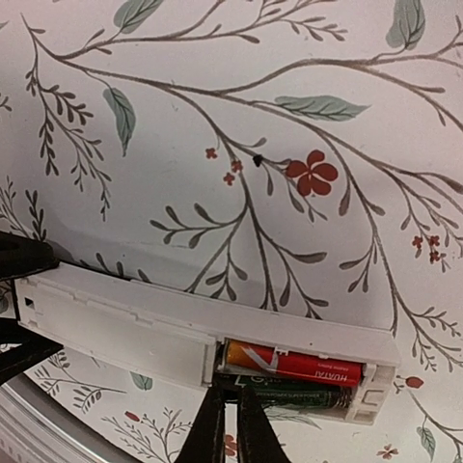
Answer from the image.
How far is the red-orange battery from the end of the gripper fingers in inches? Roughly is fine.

1 inch

